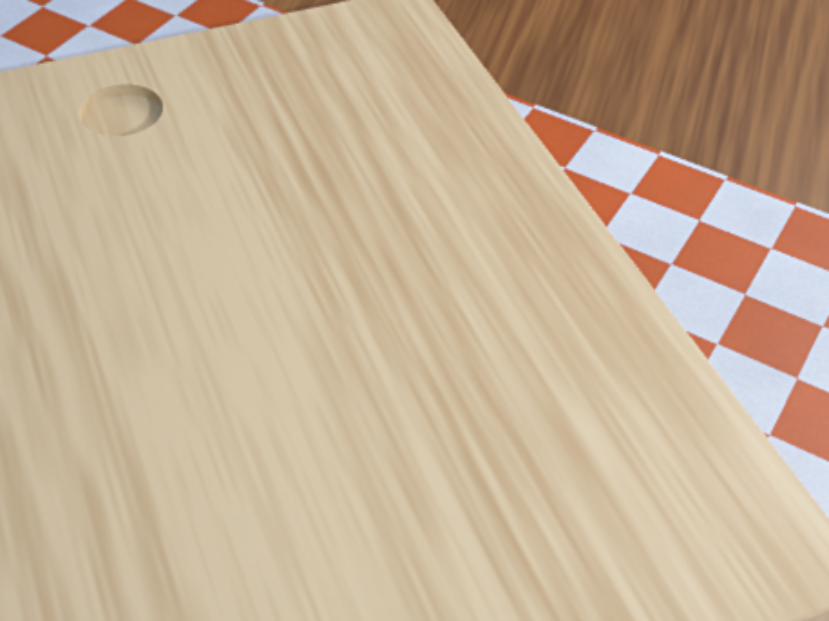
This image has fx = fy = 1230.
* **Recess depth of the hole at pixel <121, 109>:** 4 millimetres
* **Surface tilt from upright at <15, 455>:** 90 degrees
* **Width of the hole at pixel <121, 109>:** 21 millimetres
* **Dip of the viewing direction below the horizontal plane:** 47 degrees
